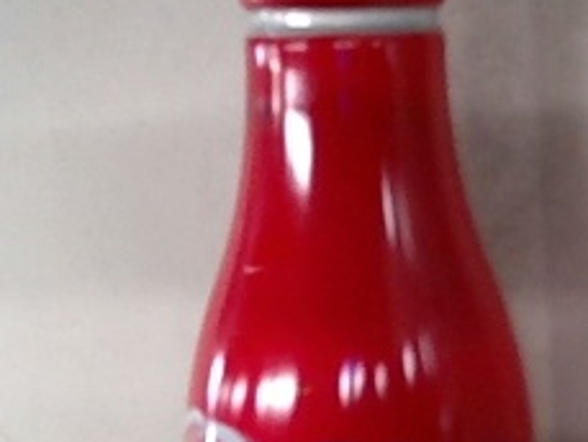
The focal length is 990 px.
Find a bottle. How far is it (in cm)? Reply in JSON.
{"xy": [355, 391], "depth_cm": 13.3}
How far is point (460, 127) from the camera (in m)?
0.173
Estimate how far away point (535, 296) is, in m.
0.174
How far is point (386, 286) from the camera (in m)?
0.135
